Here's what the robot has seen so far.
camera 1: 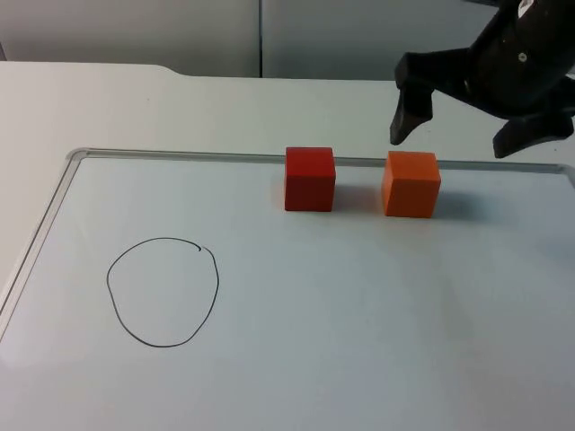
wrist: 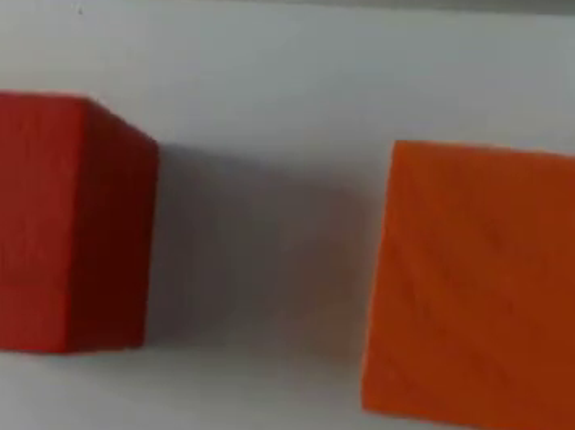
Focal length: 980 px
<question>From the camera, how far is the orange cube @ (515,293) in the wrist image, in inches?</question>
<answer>6.8</answer>
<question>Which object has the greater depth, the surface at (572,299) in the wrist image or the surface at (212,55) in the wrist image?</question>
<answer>surface at (212,55) in the wrist image</answer>
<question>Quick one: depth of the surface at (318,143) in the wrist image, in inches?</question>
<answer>9.3</answer>
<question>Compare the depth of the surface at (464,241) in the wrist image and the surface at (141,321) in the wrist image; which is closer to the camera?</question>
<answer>surface at (464,241) in the wrist image</answer>
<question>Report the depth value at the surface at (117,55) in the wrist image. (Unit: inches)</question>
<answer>9.8</answer>
